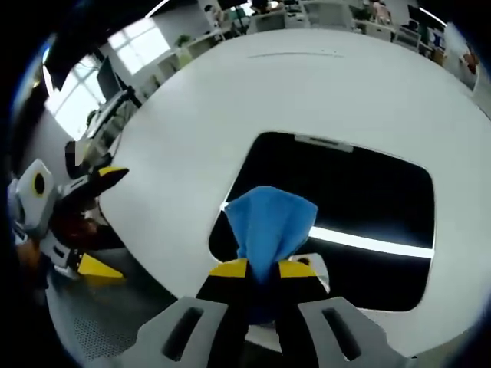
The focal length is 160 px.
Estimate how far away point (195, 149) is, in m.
0.233
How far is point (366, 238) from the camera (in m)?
0.112
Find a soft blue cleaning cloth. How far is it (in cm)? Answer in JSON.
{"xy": [271, 220], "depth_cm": 10.8}
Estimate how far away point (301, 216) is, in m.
0.116
